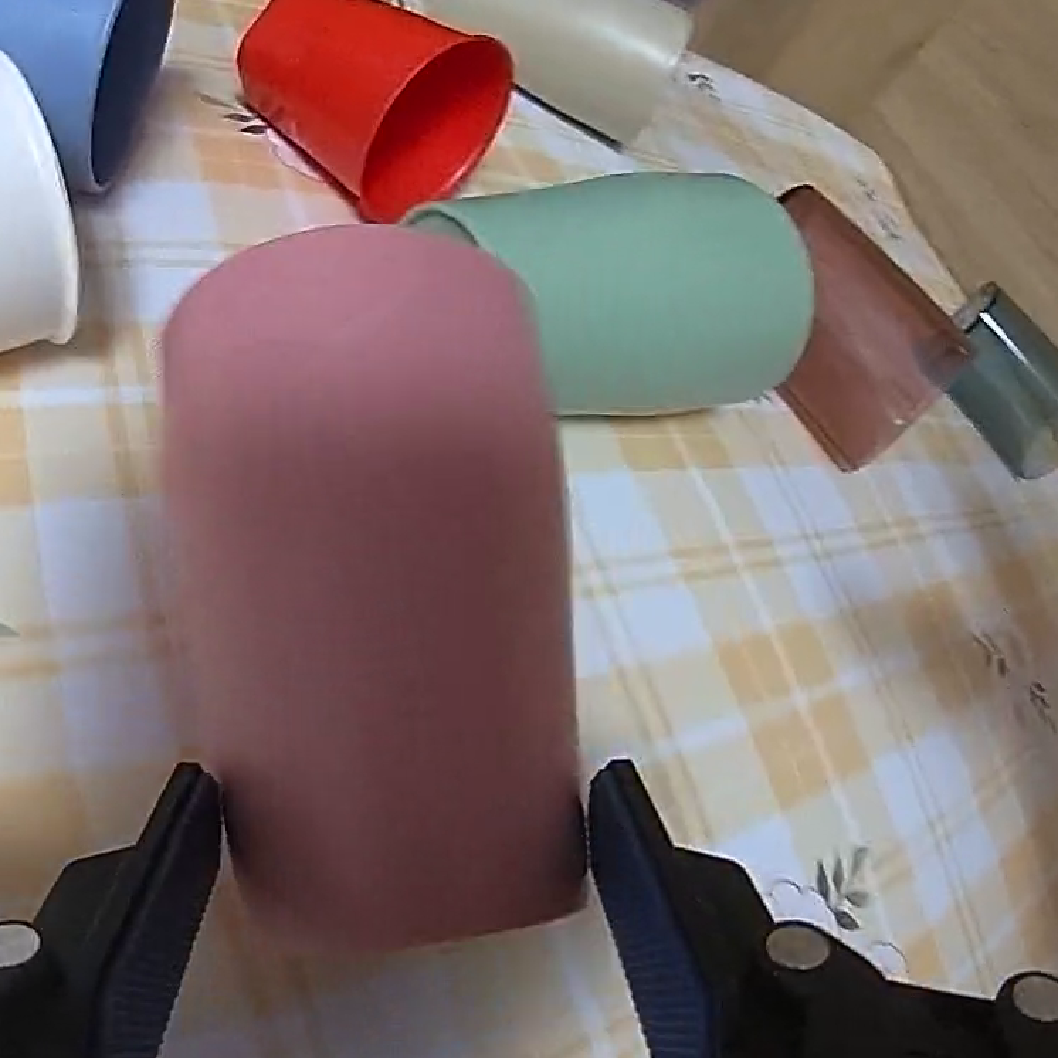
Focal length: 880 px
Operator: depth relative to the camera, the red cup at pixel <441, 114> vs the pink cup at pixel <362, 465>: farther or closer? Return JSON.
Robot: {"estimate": "farther"}
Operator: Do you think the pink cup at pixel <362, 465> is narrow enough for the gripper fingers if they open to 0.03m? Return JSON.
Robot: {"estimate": false}
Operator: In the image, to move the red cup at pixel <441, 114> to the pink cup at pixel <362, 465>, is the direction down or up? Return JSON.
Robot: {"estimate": "down"}
